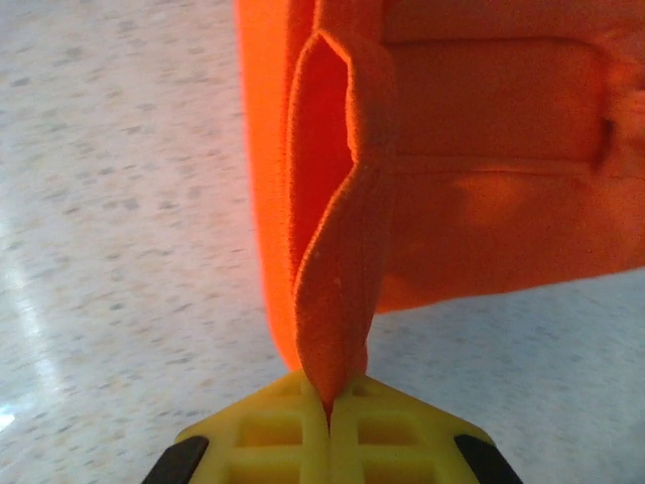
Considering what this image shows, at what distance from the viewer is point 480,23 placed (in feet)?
0.730

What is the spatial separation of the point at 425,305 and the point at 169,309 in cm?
14.3

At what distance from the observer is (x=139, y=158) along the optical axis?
0.180 metres

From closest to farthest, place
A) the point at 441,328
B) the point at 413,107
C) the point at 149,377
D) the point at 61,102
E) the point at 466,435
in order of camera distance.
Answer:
1. the point at 466,435
2. the point at 61,102
3. the point at 149,377
4. the point at 413,107
5. the point at 441,328

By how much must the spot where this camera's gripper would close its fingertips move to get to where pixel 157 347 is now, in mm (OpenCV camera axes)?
(-82, 14, 97)

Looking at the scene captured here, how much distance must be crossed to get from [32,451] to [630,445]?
1.325 ft

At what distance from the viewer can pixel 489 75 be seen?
0.758 ft

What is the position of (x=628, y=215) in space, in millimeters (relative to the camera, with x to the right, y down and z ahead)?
(208, -21, 266)

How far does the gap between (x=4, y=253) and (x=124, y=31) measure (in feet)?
0.359

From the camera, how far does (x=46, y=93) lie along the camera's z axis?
166 millimetres

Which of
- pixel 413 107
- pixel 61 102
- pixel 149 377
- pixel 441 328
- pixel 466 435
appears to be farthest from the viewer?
pixel 441 328

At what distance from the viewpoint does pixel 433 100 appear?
0.223 metres

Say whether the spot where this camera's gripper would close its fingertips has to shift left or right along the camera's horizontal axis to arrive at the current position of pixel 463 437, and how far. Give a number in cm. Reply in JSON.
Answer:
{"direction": "right", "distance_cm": 2.1}

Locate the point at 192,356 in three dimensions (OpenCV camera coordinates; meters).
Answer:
(-0.065, 0.055, 0.196)

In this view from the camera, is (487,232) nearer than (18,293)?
No

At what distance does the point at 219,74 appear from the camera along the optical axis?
0.187m

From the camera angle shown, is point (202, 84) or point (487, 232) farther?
point (487, 232)

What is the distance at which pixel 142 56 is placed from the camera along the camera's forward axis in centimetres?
17.6

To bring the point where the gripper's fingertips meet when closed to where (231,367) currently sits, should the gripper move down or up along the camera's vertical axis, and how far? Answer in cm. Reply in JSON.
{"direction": "down", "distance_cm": 2.8}

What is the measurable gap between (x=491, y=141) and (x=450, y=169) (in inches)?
1.31

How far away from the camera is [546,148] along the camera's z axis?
0.248 metres

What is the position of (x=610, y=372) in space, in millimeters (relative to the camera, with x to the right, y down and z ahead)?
(217, 96, 296)

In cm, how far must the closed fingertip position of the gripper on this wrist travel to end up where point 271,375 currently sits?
12.5

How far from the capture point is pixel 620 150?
0.255m

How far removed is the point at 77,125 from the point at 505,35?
23.3 cm

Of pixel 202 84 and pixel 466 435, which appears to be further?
pixel 202 84

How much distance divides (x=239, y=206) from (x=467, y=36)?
161mm
